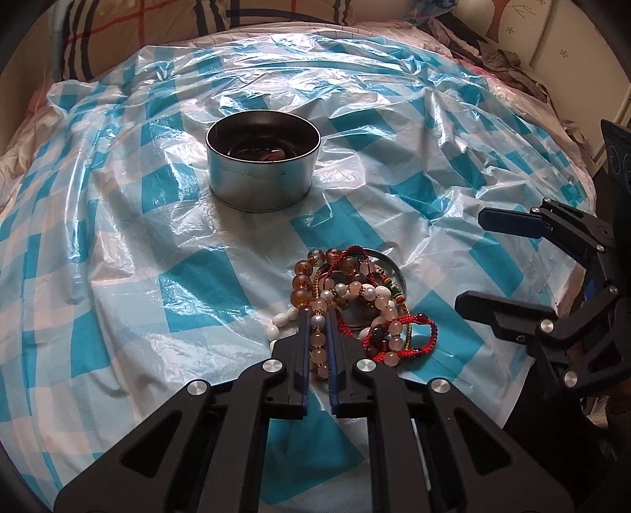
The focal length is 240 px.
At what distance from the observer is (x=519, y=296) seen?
147 millimetres

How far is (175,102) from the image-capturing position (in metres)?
0.26

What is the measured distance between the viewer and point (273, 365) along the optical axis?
0.08 m

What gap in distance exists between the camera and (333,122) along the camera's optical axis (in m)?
0.25

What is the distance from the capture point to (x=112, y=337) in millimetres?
104

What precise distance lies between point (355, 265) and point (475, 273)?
4.02 inches

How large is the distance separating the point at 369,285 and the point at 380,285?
0.02 metres

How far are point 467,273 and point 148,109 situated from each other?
45.5 centimetres

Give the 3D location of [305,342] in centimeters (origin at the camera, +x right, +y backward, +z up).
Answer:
(-0.3, -9.5, -3.5)

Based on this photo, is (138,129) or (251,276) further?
(138,129)

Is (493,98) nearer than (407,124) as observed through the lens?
No

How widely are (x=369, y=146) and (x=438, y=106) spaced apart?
0.18 meters

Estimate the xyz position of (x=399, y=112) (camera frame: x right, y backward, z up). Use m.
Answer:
(0.104, -0.245, 0.176)

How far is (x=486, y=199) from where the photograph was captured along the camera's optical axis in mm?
239

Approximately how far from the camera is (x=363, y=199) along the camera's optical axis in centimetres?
20.3

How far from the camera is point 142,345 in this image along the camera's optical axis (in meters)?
0.10

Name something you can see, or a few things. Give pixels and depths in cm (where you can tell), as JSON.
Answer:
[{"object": "shallow metal lid", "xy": [392, 266], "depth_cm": 16.9}, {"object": "blue-checked plastic sheet", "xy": [118, 245], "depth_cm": 14.7}, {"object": "round metal tin", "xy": [263, 160]}, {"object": "pale bead bracelet", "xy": [318, 343]}]

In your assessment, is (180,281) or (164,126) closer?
(180,281)
